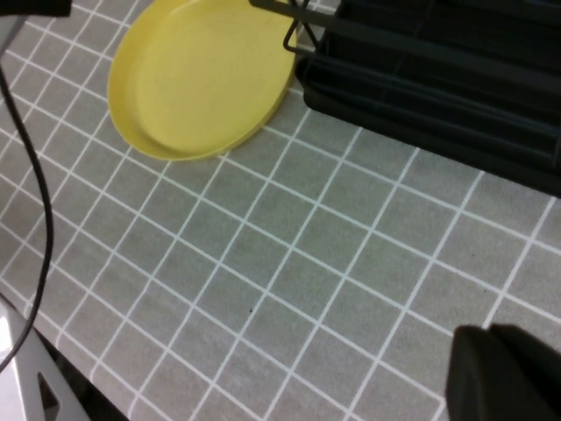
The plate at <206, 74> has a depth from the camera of 19.0 inches.
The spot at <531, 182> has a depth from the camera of 14.0 inches.
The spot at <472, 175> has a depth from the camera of 14.8 inches.
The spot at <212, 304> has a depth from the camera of 16.5 inches.
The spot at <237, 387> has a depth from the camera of 15.5 inches.
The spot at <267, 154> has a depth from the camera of 17.2 inches.
